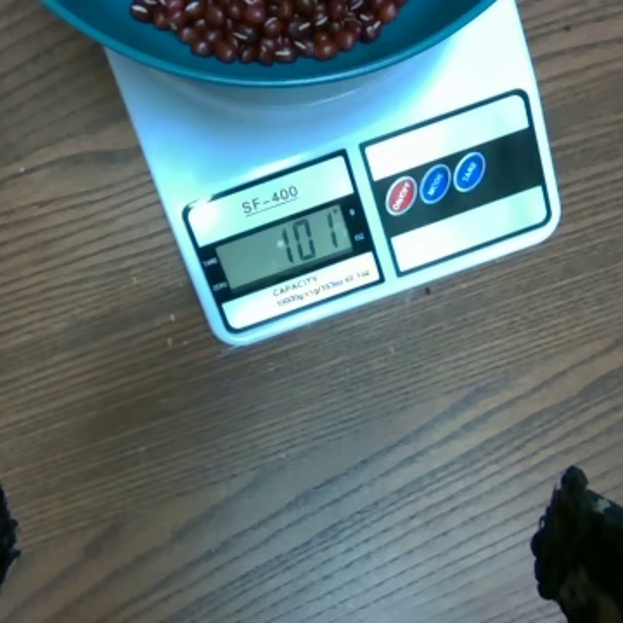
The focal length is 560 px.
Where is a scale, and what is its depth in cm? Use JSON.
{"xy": [348, 187], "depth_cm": 22.2}
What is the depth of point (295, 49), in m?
0.183
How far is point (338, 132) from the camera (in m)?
0.216
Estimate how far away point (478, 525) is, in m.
0.268
